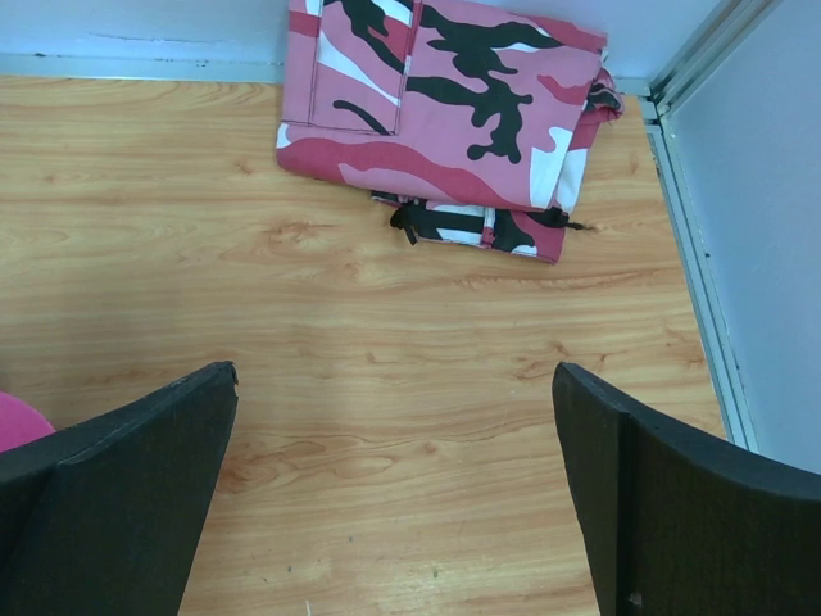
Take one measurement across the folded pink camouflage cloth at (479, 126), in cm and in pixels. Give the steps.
Actual span ≈ 26.0 cm
Opposite edges: (283, 99), (592, 142)
Apparent span = √((592 − 283)² + (142 − 99)²) = 312 px
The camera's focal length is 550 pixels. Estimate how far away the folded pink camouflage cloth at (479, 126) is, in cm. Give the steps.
Distance = focal length × actual span ÷ apparent span = 550 × 26.0 ÷ 312 = 45.8 cm
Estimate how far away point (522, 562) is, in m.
0.410
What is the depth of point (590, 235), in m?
0.510
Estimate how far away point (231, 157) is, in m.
0.468
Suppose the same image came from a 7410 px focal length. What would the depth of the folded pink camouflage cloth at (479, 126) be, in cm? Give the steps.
Distance = focal length × actual span ÷ apparent span = 7410 × 26.0 ÷ 312 = 617.5 cm
